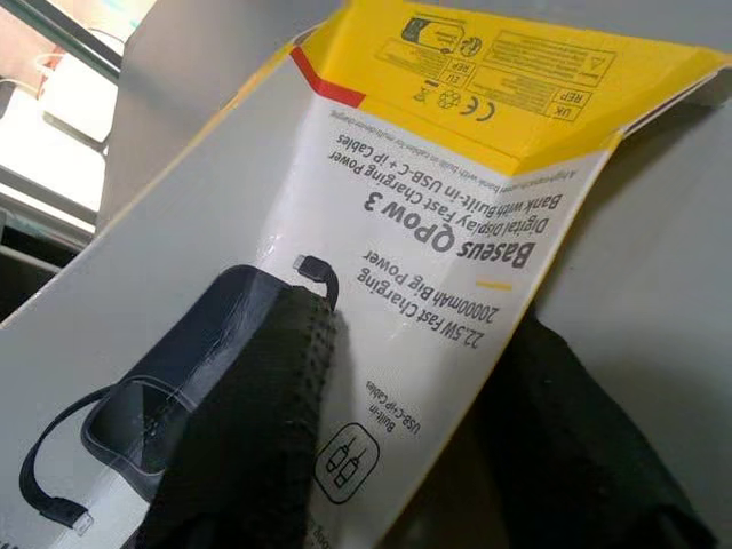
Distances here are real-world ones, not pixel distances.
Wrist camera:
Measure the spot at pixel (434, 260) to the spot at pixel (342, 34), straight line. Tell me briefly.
I'd say 9.5 cm.
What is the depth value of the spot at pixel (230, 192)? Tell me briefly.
13.9 cm, roughly.
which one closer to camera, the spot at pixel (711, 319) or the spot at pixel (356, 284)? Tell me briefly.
Closer: the spot at pixel (711, 319)
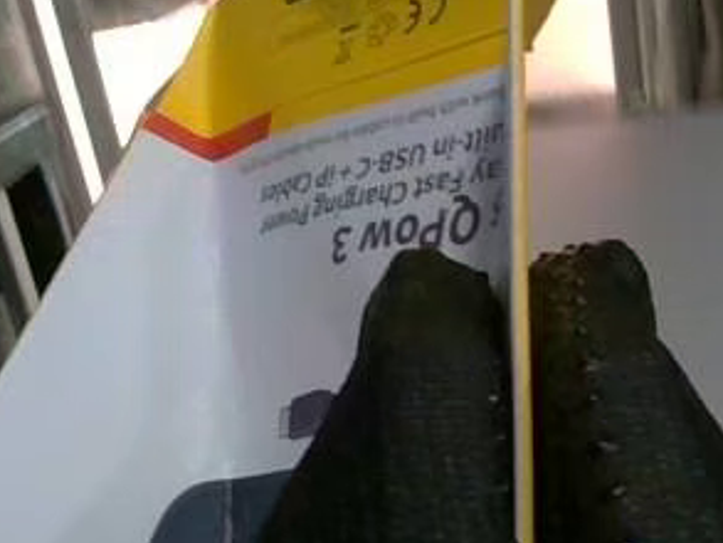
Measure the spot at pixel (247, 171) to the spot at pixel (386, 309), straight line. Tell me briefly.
I'd say 8.1 cm.
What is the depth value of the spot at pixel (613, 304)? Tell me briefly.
8.0 cm, roughly.
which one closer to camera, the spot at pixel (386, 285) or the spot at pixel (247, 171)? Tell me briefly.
Closer: the spot at pixel (386, 285)
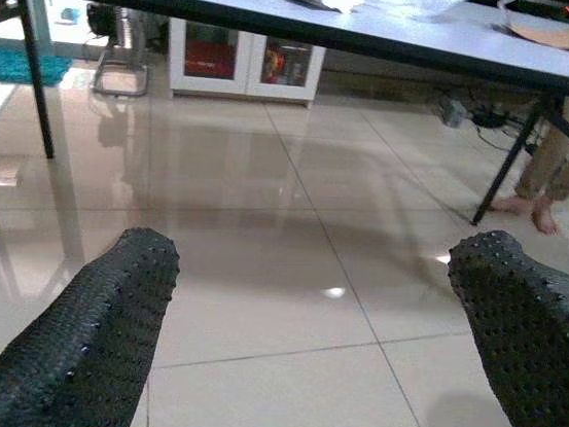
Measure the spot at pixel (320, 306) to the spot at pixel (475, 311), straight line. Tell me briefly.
I'd say 99.8 cm.
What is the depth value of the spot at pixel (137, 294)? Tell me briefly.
7.7 cm, roughly.
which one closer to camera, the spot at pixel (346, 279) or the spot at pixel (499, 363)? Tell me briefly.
Closer: the spot at pixel (499, 363)
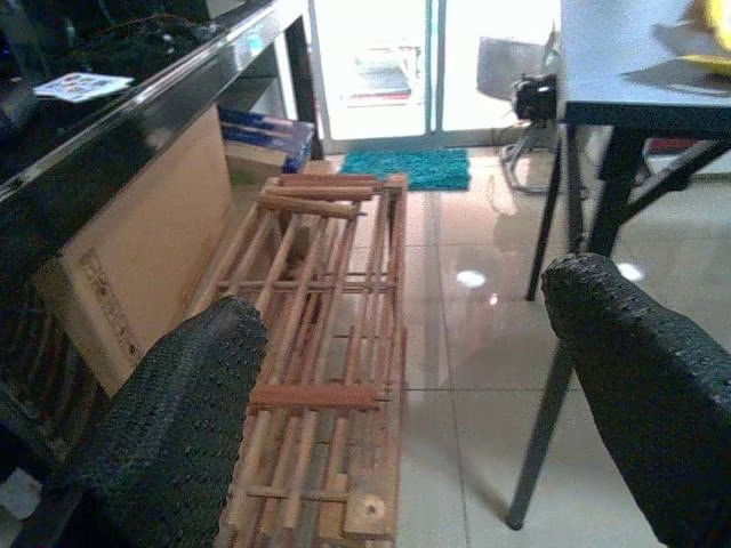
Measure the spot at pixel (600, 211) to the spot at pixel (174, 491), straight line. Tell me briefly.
I'd say 42.3 cm.
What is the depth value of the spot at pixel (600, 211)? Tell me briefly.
40.7 cm, roughly.
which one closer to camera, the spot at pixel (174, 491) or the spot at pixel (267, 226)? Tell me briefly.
Closer: the spot at pixel (174, 491)
